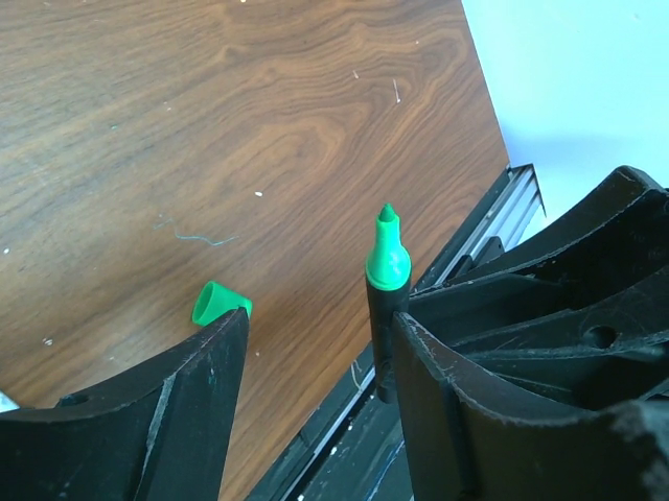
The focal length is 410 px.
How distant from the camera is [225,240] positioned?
0.875 ft

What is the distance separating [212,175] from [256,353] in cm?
12.2

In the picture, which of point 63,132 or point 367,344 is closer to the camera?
point 63,132

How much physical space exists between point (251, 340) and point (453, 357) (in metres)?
0.201

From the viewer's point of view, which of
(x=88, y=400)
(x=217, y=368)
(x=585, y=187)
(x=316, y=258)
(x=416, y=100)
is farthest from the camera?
(x=585, y=187)

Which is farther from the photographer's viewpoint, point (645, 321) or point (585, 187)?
point (585, 187)

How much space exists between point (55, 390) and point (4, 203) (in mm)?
92

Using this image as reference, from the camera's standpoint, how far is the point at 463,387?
8.1 centimetres

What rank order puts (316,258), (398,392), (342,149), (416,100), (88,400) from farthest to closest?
(416,100), (342,149), (316,258), (398,392), (88,400)

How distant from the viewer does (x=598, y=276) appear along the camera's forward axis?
0.167 metres

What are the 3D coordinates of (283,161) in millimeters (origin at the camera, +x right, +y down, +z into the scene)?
(-43, -70, 306)

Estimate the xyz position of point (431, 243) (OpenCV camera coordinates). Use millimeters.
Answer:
(98, -11, 445)

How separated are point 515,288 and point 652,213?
57 millimetres

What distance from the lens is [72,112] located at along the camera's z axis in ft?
0.685

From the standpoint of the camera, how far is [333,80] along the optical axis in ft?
1.155

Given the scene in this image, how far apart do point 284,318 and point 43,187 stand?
166mm

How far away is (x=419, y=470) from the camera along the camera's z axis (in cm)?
10.1

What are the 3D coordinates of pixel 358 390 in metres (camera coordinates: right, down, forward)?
(0.015, 0.118, 0.351)

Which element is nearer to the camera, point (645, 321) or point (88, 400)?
point (88, 400)

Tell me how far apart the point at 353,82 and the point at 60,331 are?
30.0 cm

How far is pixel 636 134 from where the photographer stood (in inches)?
21.97

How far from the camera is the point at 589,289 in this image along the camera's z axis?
6.68 inches

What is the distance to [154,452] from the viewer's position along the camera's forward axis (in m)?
0.073
